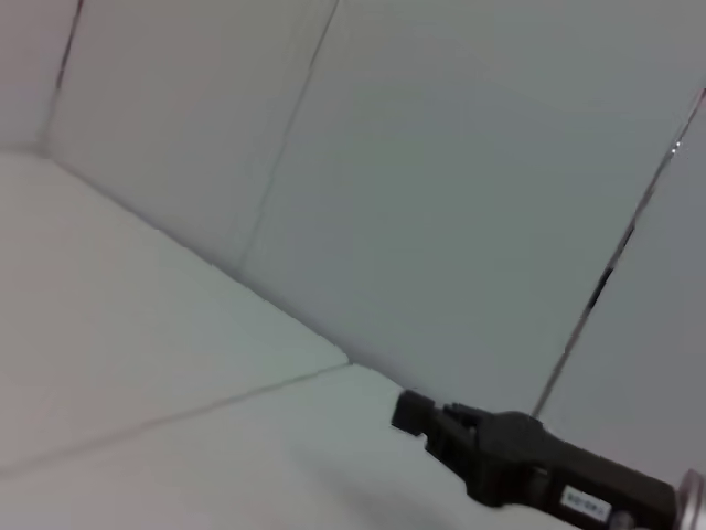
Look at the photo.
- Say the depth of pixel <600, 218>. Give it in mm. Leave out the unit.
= 626
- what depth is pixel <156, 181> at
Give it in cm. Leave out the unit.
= 90.4
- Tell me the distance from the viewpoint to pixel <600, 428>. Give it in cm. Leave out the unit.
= 63.2
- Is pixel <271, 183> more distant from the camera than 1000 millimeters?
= no
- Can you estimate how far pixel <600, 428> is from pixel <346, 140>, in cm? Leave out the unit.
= 39.8
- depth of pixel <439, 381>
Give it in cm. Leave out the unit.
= 71.1
